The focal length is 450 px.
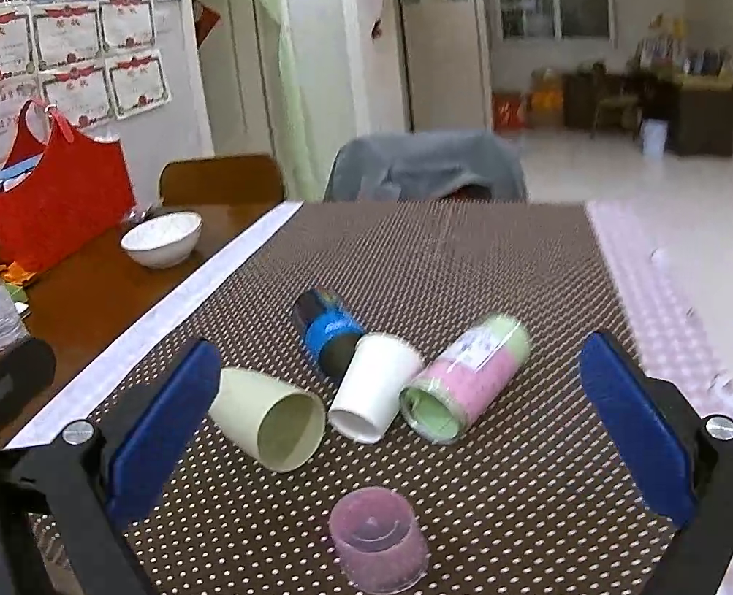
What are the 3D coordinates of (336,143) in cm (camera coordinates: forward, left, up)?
(256.7, 18.5, 90.7)

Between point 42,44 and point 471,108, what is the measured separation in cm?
354.8

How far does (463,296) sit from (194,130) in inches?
57.38

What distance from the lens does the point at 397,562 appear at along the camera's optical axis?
260mm

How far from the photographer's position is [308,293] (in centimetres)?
52.8

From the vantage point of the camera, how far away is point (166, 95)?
1426 millimetres

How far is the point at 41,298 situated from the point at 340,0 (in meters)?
2.215

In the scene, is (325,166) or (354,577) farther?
(325,166)

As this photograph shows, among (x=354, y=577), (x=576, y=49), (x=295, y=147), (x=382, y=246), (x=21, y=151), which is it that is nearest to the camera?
(x=354, y=577)

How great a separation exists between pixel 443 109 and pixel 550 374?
12.485 ft

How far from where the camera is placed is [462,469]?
14.55 inches

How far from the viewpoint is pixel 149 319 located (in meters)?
0.636

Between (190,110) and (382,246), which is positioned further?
(190,110)

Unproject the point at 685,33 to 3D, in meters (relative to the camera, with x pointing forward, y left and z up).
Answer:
(3.396, -3.526, 2.731)

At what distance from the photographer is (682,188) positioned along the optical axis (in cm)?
255.7

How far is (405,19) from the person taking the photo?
3403 mm

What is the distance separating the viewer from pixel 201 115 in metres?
1.641

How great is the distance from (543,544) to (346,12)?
2.568 m

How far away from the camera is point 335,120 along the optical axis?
249.0cm

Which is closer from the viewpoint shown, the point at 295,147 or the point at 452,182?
the point at 452,182

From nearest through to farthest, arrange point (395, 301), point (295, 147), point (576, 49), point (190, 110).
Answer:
1. point (395, 301)
2. point (190, 110)
3. point (295, 147)
4. point (576, 49)

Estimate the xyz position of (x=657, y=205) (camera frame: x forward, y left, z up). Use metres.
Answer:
(2.399, -1.843, 0.512)

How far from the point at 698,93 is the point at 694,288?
2414mm
